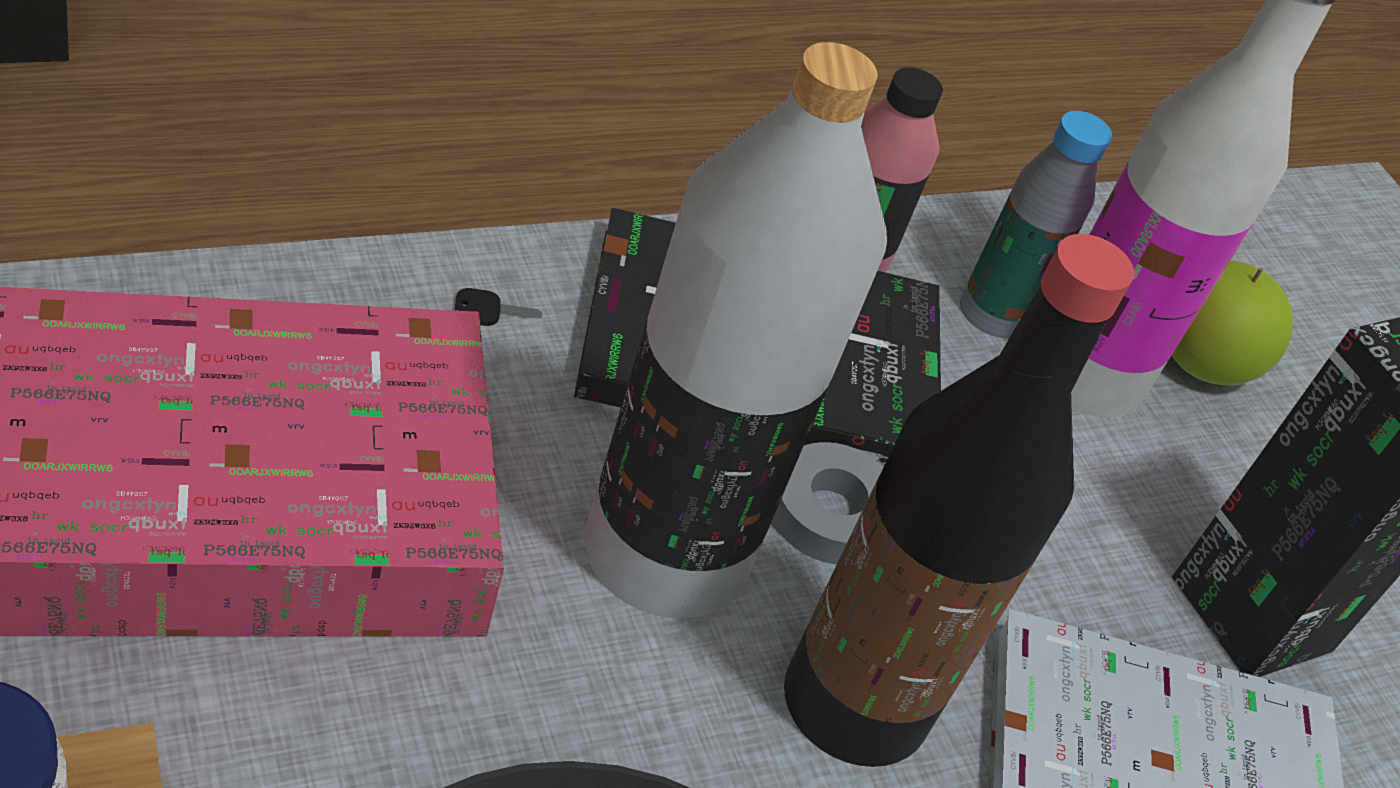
Could you check which is nearer to the camera, the bottle seen at <953, 525> or the key seen at <490, 306>?
The bottle
the spot at pixel <939, 126> further than 580 centimeters from cam
True or false?
False
The spot at pixel <475, 541> and the spot at pixel <895, 280>: which one is nearer to the camera?
The spot at pixel <475, 541>
How far away from the viewer does the spot at pixel <1127, 147> sit? Round it.
243 centimeters
Is the gap between the camera and the spot at pixel <638, 141> smaller than 300 centimeters? True or false?
True
Can you tell how far the spot at pixel <1290, 74> is from the camera? Round it.
88 centimeters
Depth reading at the spot at pixel <536, 610>? Round it.
84 centimeters
